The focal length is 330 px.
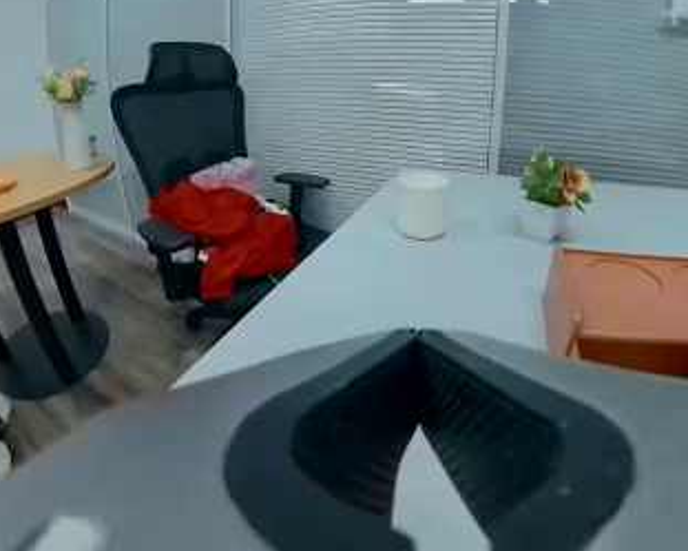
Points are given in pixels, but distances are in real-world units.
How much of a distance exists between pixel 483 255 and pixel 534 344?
0.184 metres

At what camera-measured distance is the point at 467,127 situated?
923 mm

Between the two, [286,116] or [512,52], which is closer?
[512,52]

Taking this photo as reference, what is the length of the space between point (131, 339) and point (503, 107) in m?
1.721

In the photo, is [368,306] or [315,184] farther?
[315,184]

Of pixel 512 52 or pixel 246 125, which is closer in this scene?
pixel 512 52

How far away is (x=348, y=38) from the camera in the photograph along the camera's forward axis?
0.932 meters

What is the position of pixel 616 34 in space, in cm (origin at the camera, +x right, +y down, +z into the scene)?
(77.2, -64.3, 57.8)

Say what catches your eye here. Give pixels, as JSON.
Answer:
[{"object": "wooden table", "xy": [32, 189]}]

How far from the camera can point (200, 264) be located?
99.7 cm

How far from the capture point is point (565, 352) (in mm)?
246

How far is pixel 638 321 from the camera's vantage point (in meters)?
0.226

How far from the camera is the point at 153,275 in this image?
1.857 metres

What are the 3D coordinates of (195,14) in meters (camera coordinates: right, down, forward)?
(-0.716, -1.070, 1.144)

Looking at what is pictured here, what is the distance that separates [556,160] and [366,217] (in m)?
0.346

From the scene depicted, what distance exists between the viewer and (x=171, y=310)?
160.6 cm

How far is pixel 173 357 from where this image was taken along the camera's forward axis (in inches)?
54.01

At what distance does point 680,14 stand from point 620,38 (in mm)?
215
